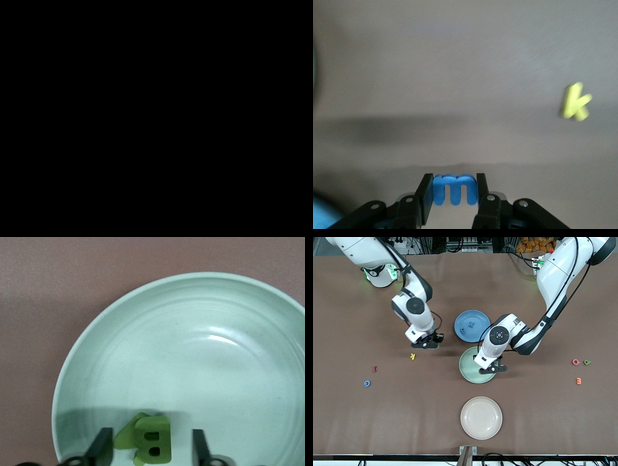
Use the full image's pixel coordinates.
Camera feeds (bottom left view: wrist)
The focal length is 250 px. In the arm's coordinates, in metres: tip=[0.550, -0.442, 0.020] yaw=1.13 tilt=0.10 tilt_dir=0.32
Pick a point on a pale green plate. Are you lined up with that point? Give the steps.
Pale green plate: pixel (216, 359)
Spot straight below the gripper: (152, 448)
Error right in the picture: about 0.049 m
Error up in the picture: about 0.055 m
Picture right, in the arm's axes = (cos(yaw), sin(yaw)) = (cos(1.13), sin(1.13)) = (0.427, 0.904)
Picture up, in the arm's axes = (-sin(yaw), cos(yaw)) = (-0.904, 0.427)
Move = error right * picture right + error up * picture up = 0.049 * (0.427, 0.904) + 0.055 * (-0.904, 0.427) = (-0.029, 0.068) m
New position = tip + move = (0.550, -0.442) + (-0.029, 0.068) = (0.521, -0.374) m
Distance to move = sqrt((-0.029)^2 + 0.068^2) = 0.074 m
Lined up (within 0.02 m)? 0.074 >= 0.02, so no
